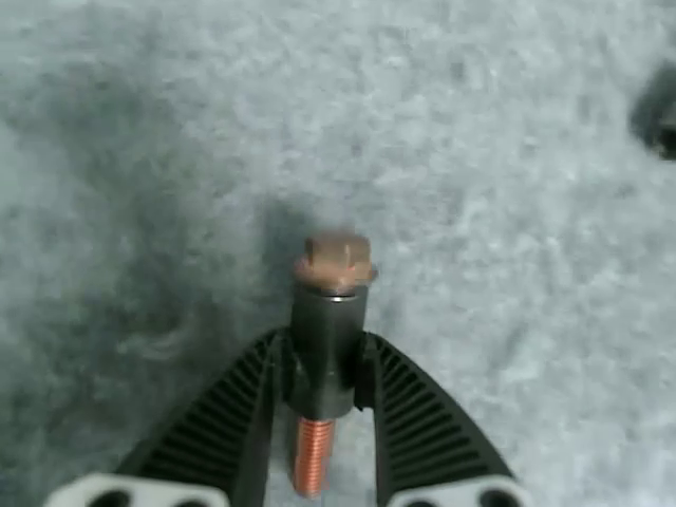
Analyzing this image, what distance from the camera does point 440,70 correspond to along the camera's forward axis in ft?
0.557

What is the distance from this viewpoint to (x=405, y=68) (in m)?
0.169

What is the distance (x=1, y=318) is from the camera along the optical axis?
0.450ft

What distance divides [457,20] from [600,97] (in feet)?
0.191

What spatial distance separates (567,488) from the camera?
130 millimetres

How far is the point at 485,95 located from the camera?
0.167 m

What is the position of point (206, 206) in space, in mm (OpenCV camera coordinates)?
(-45, -15, 149)

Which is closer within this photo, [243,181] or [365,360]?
[365,360]

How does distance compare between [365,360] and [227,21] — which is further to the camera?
[227,21]

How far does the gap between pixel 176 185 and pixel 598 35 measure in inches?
6.35

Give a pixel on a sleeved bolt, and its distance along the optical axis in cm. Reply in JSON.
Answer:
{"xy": [325, 318], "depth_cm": 11.1}

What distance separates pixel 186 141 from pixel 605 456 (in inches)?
6.19

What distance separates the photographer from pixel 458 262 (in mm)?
148

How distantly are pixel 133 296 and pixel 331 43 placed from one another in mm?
109

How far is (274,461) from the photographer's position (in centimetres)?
12.8

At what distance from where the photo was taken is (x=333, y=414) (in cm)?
11.7

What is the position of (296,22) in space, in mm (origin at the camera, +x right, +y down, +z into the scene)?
(-19, -84, 173)

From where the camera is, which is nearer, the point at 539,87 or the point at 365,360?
the point at 365,360
